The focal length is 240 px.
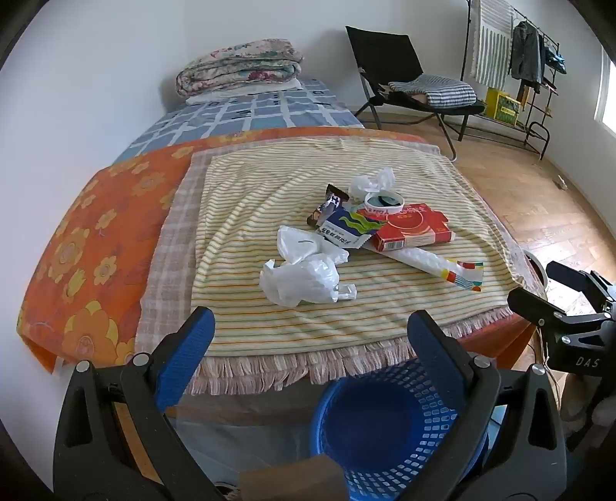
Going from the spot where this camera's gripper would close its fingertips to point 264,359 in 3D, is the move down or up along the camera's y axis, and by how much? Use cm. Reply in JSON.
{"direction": "down", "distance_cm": 8.6}

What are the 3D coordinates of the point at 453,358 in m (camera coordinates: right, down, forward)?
(0.052, 0.041, 0.066)

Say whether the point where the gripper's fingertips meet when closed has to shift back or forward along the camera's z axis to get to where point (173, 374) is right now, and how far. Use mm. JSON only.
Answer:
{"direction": "back", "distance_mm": 65}

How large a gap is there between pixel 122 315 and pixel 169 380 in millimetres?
292

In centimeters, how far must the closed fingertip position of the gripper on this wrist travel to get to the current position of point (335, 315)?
13.6

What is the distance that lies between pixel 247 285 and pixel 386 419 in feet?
1.333

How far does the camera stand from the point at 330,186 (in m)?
0.363

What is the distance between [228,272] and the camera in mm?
288

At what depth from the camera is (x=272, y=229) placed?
33.8cm

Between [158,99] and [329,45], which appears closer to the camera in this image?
[158,99]

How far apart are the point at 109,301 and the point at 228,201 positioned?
0.867ft

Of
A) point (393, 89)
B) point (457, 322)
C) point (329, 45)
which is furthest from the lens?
point (329, 45)

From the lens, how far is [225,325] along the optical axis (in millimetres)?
244

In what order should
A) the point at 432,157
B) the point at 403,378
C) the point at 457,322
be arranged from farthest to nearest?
the point at 432,157 > the point at 403,378 > the point at 457,322

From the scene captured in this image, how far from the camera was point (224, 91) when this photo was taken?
1072mm

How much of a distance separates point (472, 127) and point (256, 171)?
7.631 ft

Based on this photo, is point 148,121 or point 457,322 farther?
point 148,121

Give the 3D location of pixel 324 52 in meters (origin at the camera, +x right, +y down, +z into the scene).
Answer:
(0.115, -1.422, 1.353)

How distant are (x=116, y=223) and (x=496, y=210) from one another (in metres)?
1.433

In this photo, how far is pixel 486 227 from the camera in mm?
364

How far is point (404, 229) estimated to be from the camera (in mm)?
307

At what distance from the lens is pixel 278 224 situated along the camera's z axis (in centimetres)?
34.6

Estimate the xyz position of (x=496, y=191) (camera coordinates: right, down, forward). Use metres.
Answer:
(1.055, -0.291, 1.006)

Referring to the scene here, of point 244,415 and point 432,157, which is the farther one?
point 432,157

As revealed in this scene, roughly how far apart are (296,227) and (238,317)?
154 mm

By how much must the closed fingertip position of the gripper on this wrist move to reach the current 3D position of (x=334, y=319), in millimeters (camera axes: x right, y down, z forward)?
(28, 49, 122)

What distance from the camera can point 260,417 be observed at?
0.402 metres
